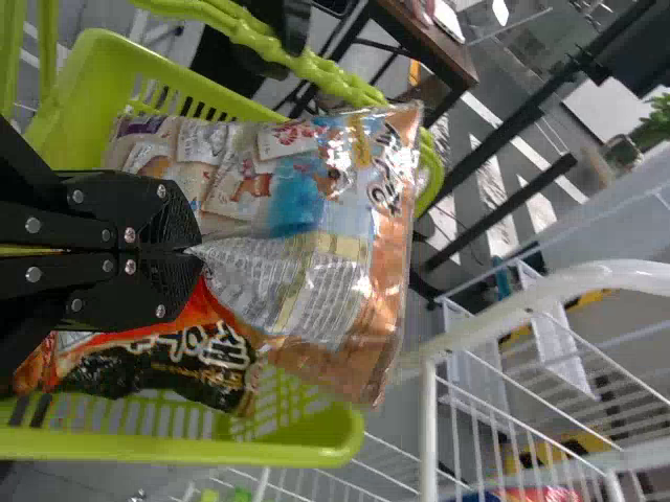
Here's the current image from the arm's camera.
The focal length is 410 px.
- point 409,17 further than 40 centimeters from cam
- yep
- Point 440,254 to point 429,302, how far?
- About 26.0 centimeters, straight-line.
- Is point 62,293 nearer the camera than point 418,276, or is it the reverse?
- Point 62,293 is in front.
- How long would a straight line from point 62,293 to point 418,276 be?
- The distance is about 203.7 centimeters.
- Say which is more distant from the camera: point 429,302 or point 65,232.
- Point 429,302, by depth.
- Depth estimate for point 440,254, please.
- Around 214.5 centimeters.
